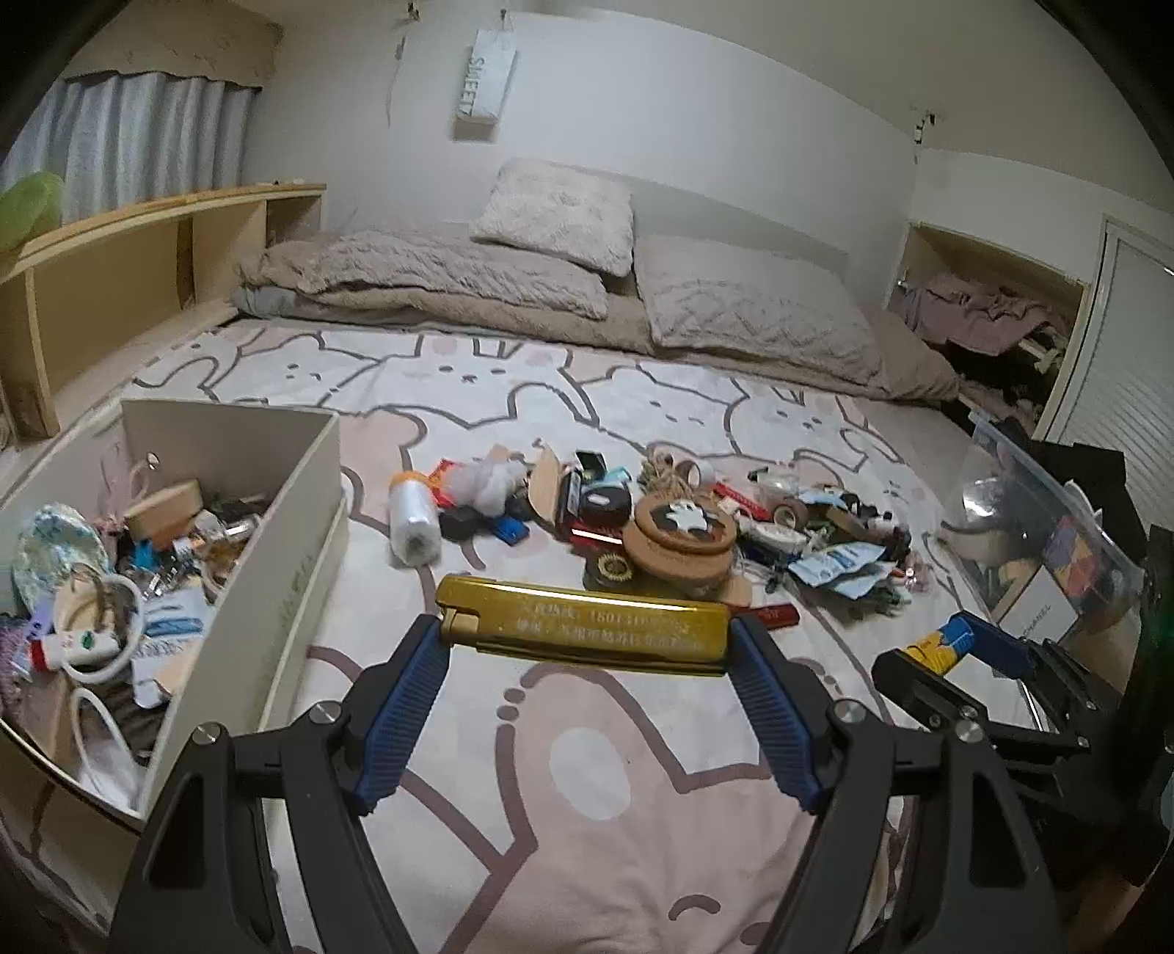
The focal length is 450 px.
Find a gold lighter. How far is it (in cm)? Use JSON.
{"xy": [582, 624], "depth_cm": 11.1}
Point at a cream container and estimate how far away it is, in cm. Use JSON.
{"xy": [243, 587], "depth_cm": 17.0}
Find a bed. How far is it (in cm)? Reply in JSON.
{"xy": [587, 843], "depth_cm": 19.7}
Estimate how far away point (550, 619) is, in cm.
11.1
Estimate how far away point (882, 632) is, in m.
0.37
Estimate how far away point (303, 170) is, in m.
0.88
